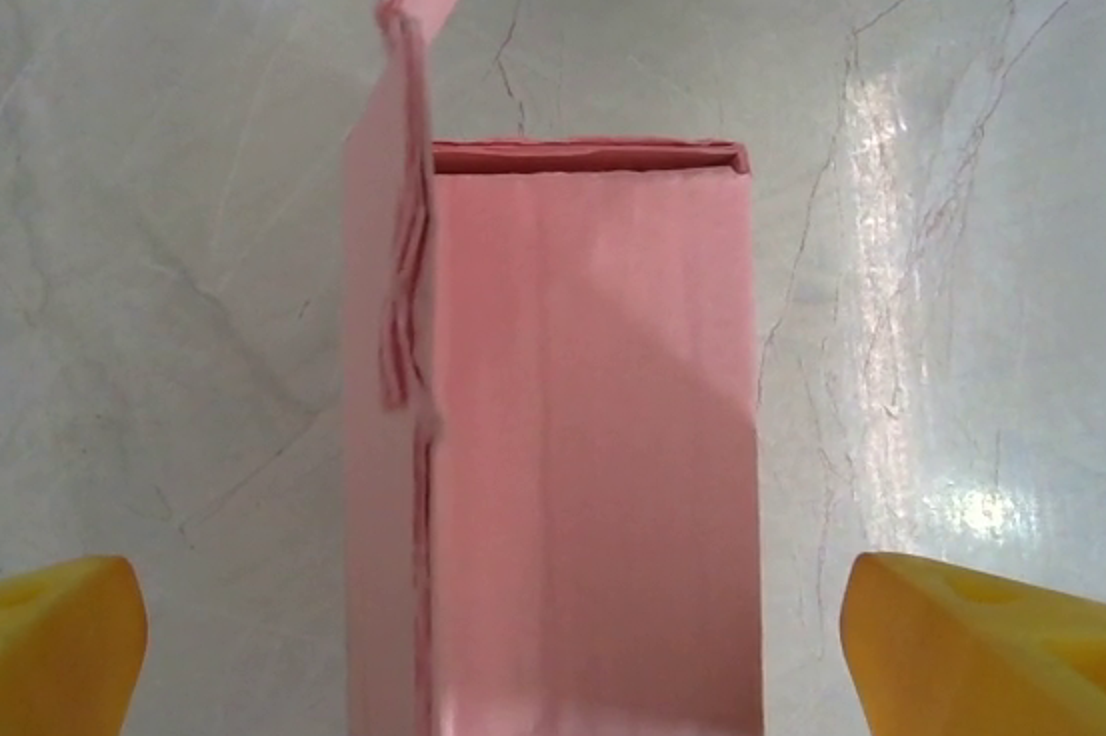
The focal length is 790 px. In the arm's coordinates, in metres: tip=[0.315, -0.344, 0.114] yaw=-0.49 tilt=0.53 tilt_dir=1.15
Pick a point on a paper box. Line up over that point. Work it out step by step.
Paper box: pixel (551, 467)
Where the gripper would land: (491, 601)
Error right in the image: about 0.007 m
Error up in the image: about 0.017 m
Image right, in the arm's axes = (cos(yaw), sin(yaw)) = (cos(-0.49), sin(-0.49)) = (0.882, -0.471)
Image up, in the arm's axes = (-sin(yaw), cos(yaw)) = (0.471, 0.882)
Move = error right * image right + error up * image up = 0.007 * (0.882, -0.471) + 0.017 * (0.471, 0.882) = (0.014, 0.012) m
Goal = tip + move = (0.315, -0.344) + (0.014, 0.012) = (0.329, -0.332) m
Length of the move = sqrt(0.014^2 + 0.012^2) = 0.018 m
Lined up before moving (within 0.02 m)? 0.018 < 0.02, so yes
